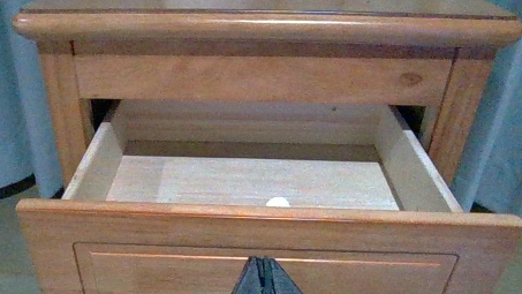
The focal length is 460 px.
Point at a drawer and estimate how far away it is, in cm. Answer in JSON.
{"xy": [182, 189], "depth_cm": 54.4}
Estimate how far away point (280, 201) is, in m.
0.524
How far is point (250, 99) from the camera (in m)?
0.475
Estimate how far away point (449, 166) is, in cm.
52.3
